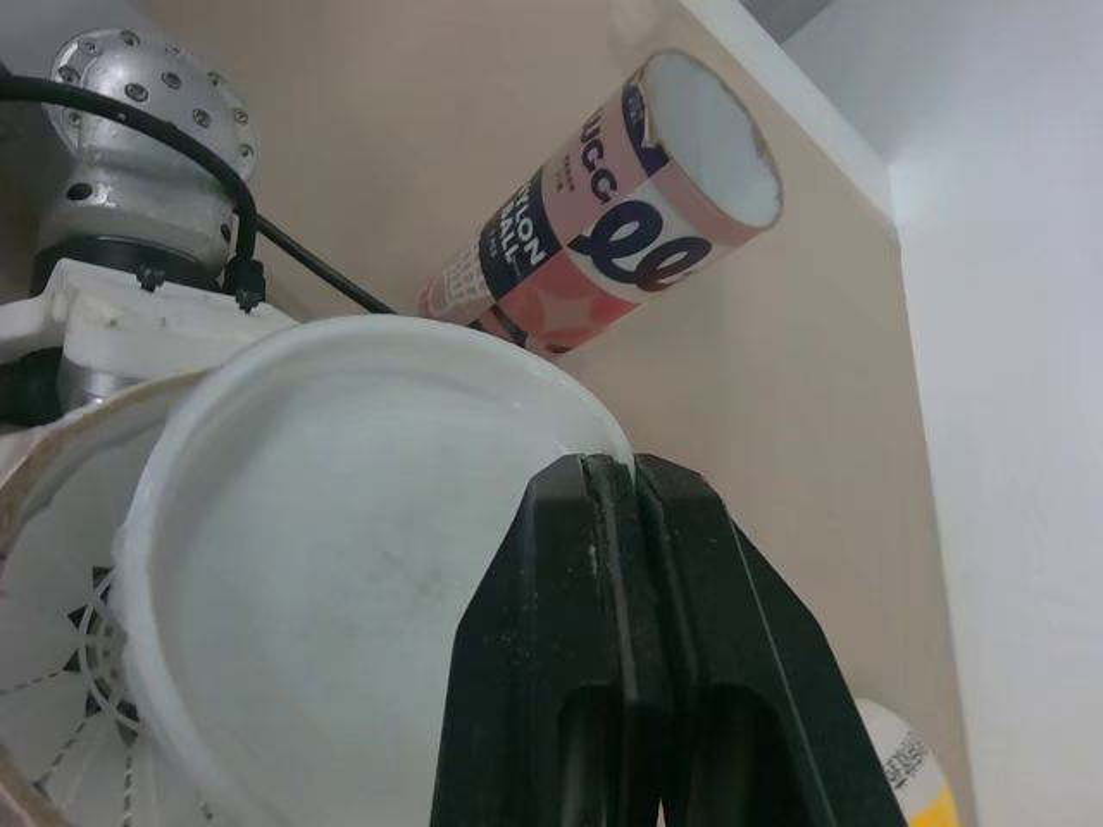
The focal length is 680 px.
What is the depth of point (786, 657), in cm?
6.0
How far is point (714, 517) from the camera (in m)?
0.07
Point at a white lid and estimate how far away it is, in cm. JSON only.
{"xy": [347, 536], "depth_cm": 9.8}
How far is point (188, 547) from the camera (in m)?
0.09
